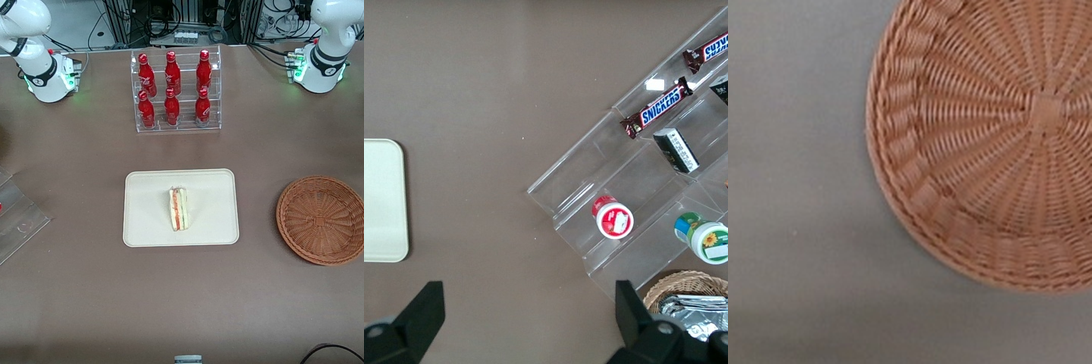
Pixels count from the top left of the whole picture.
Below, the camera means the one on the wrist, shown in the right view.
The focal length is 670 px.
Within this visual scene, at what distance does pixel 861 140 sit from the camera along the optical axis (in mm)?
601

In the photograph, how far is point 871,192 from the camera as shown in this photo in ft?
1.994

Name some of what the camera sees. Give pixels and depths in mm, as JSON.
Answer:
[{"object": "basket", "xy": [1052, 104], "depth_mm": 577}]

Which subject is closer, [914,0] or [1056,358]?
[914,0]

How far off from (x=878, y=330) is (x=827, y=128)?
7.65 inches

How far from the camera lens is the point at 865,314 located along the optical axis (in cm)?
62.7

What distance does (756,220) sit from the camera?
2.028 ft

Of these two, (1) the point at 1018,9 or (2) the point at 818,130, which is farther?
(2) the point at 818,130

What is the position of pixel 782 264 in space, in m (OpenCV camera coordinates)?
(-0.118, 0.078, 0.624)

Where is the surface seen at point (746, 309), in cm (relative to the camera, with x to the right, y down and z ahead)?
(-15.5, 12.2, 63.2)

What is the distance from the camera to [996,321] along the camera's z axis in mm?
621

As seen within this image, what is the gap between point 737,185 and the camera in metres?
0.614

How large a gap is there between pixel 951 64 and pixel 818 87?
0.385 feet

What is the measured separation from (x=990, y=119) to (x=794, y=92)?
6.81 inches

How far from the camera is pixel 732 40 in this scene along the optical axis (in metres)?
0.593

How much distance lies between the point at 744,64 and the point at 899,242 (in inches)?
8.12

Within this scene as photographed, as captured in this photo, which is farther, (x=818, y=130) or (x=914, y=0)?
(x=818, y=130)

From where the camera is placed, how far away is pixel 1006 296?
0.616 m
